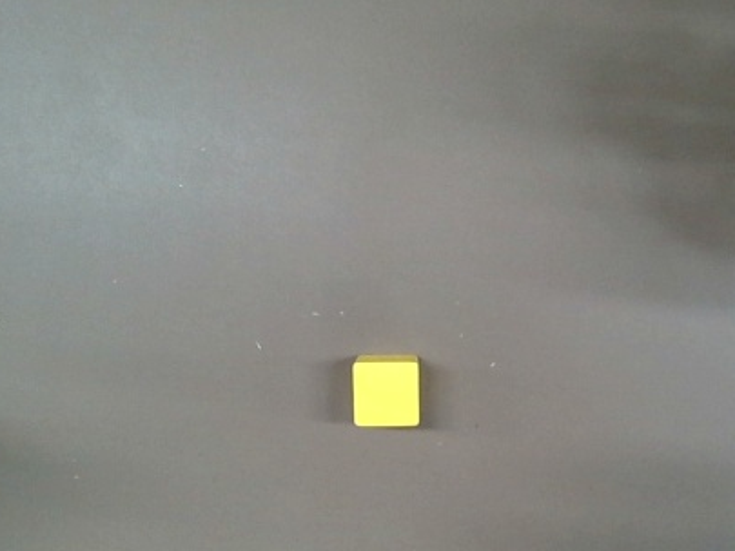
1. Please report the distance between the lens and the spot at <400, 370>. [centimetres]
around 53.0 cm
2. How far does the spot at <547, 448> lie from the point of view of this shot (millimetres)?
around 569 mm
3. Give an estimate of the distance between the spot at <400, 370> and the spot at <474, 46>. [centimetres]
around 26.3 cm
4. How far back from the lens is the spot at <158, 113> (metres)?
around 0.583 m
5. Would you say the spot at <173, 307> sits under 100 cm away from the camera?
yes
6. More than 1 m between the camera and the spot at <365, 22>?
no
